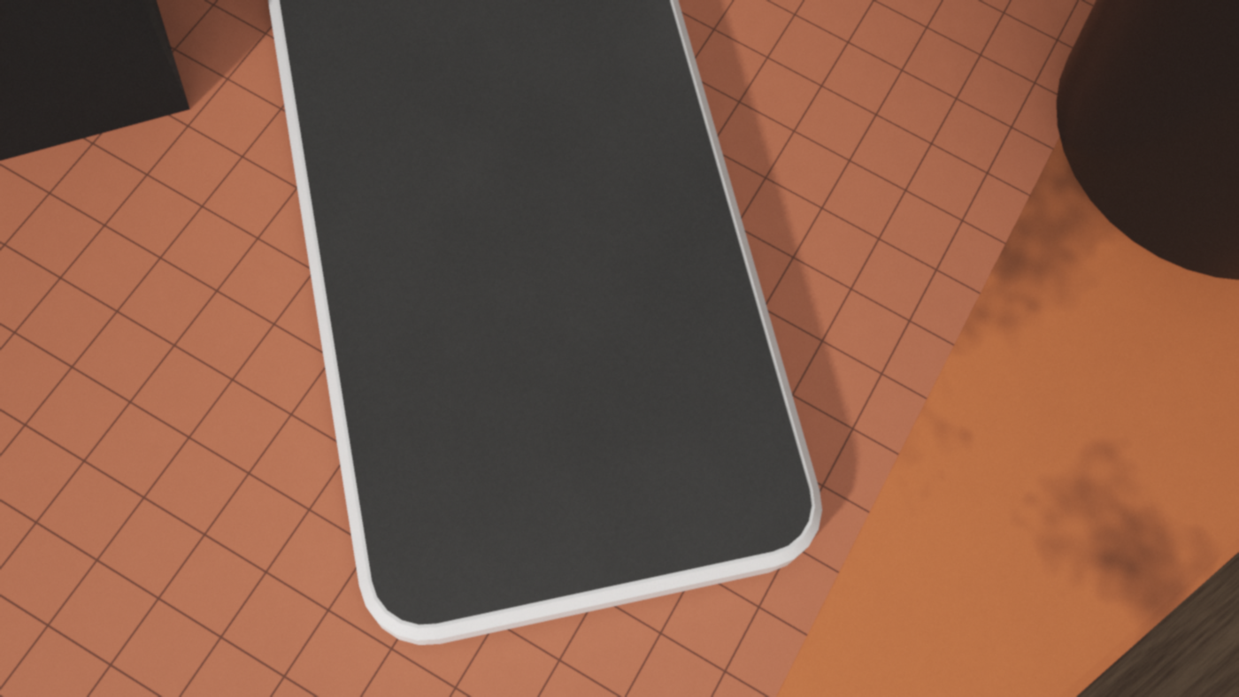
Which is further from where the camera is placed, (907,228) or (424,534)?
(907,228)

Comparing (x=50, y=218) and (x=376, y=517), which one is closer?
(x=376, y=517)

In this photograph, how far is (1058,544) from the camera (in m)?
0.20

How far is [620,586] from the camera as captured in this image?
0.616 ft

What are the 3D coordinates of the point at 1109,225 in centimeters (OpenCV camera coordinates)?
(8.9, -2.2, 22.7)

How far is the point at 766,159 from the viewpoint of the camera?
0.741ft

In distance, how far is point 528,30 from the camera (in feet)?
0.73

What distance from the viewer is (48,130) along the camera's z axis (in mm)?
211

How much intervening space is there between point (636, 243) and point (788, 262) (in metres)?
0.03

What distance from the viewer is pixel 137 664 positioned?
18.6 cm

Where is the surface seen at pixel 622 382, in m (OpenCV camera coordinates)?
(0.000, 0.005, 0.199)

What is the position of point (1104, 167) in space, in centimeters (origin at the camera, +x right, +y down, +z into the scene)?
(8.5, -3.2, 21.9)

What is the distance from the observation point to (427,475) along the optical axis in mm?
191

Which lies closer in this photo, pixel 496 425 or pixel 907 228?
pixel 496 425

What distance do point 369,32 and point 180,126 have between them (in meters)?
0.04

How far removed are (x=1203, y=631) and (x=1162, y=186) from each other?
81.2 centimetres

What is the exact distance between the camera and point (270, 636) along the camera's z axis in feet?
0.62

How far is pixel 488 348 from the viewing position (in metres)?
0.20

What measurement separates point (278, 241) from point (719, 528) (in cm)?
8.9

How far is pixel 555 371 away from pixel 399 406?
2.5 centimetres

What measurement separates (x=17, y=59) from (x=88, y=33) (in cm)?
1.2
